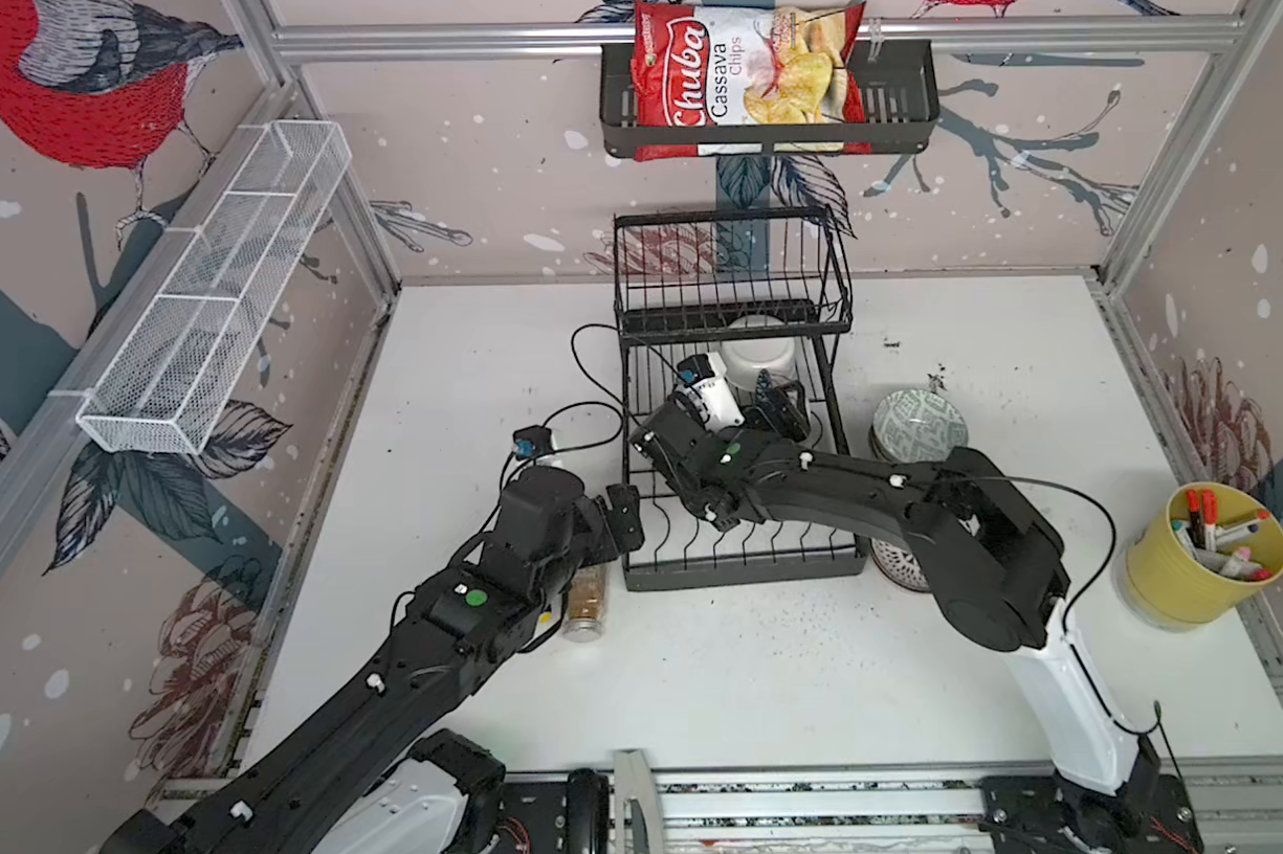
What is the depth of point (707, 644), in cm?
86.0
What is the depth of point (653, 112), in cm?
90.4
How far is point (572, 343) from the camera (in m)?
0.758
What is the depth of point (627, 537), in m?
0.751
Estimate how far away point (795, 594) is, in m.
0.896
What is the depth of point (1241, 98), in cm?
98.5
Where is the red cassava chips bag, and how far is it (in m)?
(693, 66), 0.893 m
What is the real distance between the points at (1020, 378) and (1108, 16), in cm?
48.9
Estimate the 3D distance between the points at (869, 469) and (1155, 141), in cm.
78.5
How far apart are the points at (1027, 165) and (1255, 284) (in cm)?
33.6
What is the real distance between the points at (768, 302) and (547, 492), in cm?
60.5
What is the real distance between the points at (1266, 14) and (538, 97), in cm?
90.4
